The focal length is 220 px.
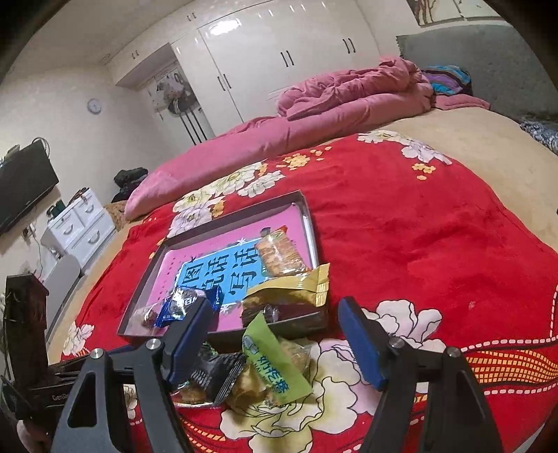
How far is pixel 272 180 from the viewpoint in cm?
45.1

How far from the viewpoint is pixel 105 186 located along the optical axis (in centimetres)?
166.4

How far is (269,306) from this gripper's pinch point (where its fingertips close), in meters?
0.074

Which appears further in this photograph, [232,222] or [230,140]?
[230,140]

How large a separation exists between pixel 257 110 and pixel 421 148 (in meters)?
2.419

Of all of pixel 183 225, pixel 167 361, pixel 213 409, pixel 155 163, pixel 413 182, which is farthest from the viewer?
pixel 155 163

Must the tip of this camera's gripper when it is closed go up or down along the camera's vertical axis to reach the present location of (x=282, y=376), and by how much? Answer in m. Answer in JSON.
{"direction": "down", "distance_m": 0.070}

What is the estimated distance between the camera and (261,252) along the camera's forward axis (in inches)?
10.11

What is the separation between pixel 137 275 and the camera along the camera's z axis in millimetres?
403

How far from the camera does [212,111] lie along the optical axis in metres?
2.192

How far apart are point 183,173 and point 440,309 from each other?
30.97 inches

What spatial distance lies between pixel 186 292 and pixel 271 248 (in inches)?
4.72

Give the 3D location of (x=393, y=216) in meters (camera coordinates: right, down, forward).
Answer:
(0.153, -0.036, 0.248)

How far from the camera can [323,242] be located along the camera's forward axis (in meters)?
0.268

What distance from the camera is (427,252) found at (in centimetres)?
19.6

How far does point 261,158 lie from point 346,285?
0.551 metres

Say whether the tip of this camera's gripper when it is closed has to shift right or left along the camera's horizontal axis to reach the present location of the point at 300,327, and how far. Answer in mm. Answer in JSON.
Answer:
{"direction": "right", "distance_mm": 20}

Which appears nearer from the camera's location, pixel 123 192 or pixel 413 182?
pixel 413 182

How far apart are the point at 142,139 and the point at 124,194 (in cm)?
115.4

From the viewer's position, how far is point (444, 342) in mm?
116

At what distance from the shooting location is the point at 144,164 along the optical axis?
2.297 metres

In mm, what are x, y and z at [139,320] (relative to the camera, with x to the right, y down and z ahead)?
(-192, 107, 241)

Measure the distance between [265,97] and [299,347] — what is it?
2.671 meters

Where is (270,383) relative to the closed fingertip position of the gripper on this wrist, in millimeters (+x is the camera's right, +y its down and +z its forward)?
(-6, 78, 20)

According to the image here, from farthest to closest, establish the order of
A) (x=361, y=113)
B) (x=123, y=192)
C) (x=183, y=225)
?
(x=123, y=192)
(x=361, y=113)
(x=183, y=225)

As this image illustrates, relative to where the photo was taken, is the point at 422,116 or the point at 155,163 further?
the point at 155,163

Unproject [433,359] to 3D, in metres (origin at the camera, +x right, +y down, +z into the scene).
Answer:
(0.066, 0.049, 0.062)
